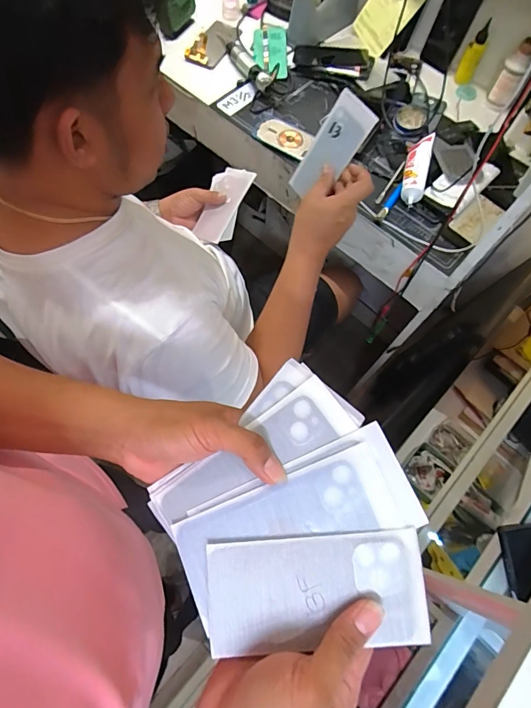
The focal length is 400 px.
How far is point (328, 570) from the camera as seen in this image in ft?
0.932

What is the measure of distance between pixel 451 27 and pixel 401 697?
3.677 feet

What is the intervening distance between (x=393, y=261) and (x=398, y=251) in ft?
0.085

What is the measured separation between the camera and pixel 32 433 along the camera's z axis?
304 mm

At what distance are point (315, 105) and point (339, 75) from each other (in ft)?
0.246

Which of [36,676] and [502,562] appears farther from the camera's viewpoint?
[502,562]

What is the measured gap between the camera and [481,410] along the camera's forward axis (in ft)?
3.482

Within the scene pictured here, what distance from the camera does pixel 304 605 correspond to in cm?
27.9

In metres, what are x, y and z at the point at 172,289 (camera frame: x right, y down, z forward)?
(-0.109, -0.076, 0.466)

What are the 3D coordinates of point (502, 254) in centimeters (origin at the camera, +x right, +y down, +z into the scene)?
(66.5, -27.7, 111.2)

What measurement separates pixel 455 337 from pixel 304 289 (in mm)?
460

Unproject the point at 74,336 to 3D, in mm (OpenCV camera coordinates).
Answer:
(-213, -20, 442)

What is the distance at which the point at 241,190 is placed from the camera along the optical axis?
0.772 metres

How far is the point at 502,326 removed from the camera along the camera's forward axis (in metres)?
1.107

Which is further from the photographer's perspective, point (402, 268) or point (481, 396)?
point (481, 396)

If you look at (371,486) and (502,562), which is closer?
(371,486)

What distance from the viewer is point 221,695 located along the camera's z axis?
0.862ft

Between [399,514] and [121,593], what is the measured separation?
8.39 inches

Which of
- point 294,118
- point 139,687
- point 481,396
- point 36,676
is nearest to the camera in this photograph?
point 36,676

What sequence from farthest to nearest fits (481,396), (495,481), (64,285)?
(481,396) → (495,481) → (64,285)

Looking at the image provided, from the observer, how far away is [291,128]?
782mm

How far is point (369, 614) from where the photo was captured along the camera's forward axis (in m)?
0.270

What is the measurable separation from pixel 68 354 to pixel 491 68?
97.5 cm
